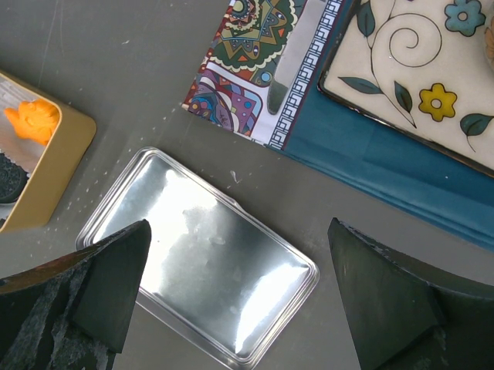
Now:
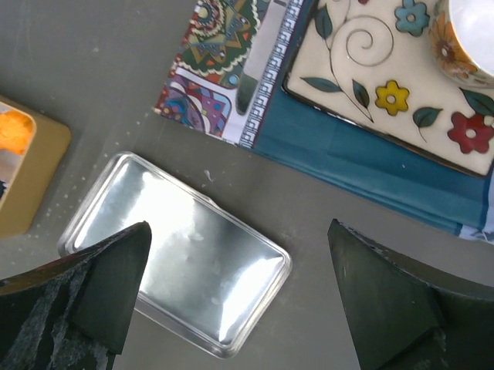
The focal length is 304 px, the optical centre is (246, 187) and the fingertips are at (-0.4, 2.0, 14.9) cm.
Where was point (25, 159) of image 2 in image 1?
[48, 149]
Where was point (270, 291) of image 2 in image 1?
[294, 303]
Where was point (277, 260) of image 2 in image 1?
[302, 270]
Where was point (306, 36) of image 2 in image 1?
[346, 33]
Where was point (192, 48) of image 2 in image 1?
[225, 42]
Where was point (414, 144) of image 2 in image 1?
[462, 153]
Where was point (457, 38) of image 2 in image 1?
out of view
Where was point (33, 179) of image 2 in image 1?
[55, 171]
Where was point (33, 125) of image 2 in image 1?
[59, 115]
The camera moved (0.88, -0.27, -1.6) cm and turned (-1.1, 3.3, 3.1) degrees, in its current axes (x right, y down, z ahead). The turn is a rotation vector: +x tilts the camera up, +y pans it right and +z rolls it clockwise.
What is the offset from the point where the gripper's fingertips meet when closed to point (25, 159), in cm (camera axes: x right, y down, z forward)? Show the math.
In image 1: (48, 149)
Lens distortion: small
Corrected for the turn = (48, 149) rotated by (1.1, -3.3, -3.1) degrees = (20, 153)
Shift in y = 153 - 159 = -6 px, too small to triangulate
Depth ≈ 23.5 cm
Right of the camera ≈ -17.4 cm
Down from the camera ≈ -2.2 cm
Offset = (right, down, depth) - fingertips = (-17.4, -2.2, 23.5) - (-0.4, 2.0, 14.9) = (-17.0, -4.2, 8.6) cm
Between the fingers? no
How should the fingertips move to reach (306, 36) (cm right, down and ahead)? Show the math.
In image 1: (346, 33)
Lens distortion: small, but the shift is too small to rely on once the turn is undone
Depth ≈ 26.9 cm
Right of the camera = (x - centre x) × depth / focal length = (306 - 246) × 26.9 / 304 = 5.3 cm
Down from the camera = (y - centre y) × depth / focal length = (36 - 187) × 26.9 / 304 = -13.4 cm
Offset = (right, down, depth) - fingertips = (5.3, -13.4, 26.9) - (-0.4, 2.0, 14.9) = (5.7, -15.4, 12.0) cm
Between the fingers? no
